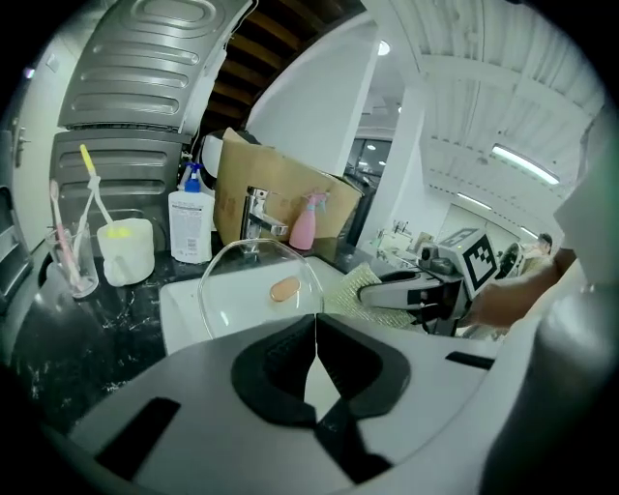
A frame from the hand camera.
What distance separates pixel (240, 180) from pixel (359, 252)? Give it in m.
Around 0.574 m
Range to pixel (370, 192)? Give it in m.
Around 1.615 m
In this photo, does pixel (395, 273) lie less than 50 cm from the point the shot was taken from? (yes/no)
Yes
